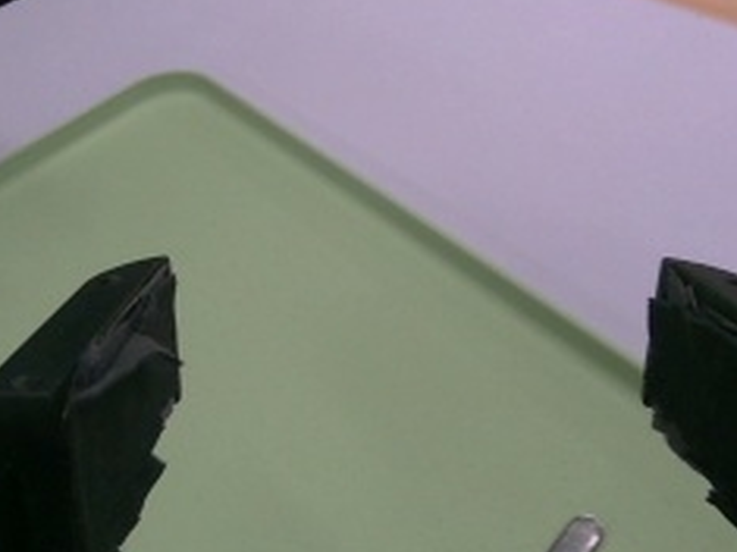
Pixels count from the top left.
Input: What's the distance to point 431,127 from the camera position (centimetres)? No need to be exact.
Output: 35 centimetres
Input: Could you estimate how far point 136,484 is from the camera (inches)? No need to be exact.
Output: 3 inches
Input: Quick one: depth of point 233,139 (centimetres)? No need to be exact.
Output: 36 centimetres
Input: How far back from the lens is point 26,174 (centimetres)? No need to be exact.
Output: 36 centimetres
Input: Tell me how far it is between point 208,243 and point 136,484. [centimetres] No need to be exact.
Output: 25 centimetres
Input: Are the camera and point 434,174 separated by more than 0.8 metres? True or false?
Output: False
